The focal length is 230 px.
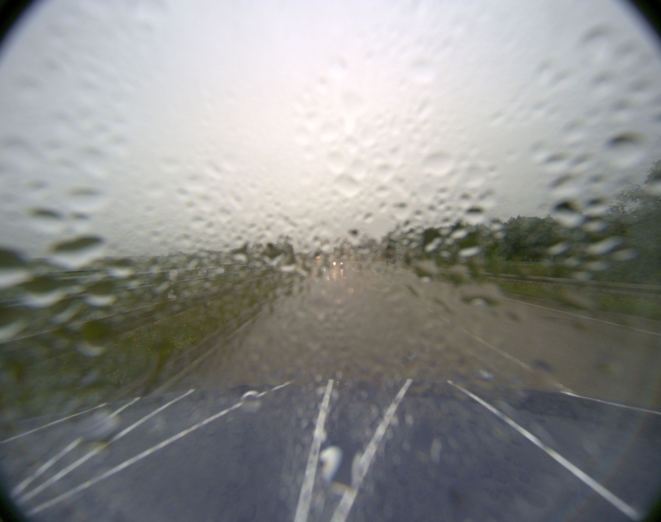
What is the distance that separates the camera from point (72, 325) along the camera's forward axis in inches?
231

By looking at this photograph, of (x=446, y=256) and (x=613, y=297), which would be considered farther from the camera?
(x=446, y=256)

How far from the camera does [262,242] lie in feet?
224

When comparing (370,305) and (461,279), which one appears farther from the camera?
(461,279)

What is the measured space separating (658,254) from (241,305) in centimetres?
1597

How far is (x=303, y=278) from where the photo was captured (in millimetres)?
19403

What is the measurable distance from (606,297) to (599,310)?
0.81 metres

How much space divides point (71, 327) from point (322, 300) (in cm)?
724

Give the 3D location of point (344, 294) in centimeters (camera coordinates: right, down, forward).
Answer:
(59, 145, 1089)

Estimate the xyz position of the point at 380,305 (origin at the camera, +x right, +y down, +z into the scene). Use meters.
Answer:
(1.72, 1.49, 8.20)

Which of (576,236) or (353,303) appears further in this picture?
(576,236)

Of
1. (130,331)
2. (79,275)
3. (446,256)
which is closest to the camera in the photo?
(130,331)

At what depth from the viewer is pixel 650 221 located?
8.45 m

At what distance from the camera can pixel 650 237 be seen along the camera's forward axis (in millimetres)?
8316

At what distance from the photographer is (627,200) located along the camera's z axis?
8763mm

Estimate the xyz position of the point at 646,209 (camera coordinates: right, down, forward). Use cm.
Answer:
(1118, -191, 824)

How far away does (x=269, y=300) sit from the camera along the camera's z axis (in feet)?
30.6

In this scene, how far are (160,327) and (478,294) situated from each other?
11926 millimetres

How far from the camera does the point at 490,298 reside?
9.70m

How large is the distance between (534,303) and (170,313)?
11080mm

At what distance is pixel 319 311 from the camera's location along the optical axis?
297 inches

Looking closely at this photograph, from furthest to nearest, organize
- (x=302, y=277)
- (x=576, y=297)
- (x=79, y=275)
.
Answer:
(x=302, y=277)
(x=576, y=297)
(x=79, y=275)

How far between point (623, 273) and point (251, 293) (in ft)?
48.3
